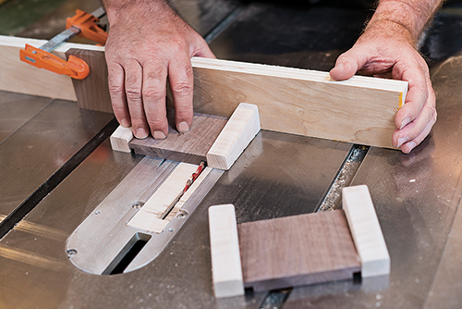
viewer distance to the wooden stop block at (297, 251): 0.655 m
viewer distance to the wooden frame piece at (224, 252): 0.655 m
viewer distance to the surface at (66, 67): 0.886 m
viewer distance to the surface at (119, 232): 0.724 m
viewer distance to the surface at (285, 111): 0.812 m
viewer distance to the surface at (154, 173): 0.798 m
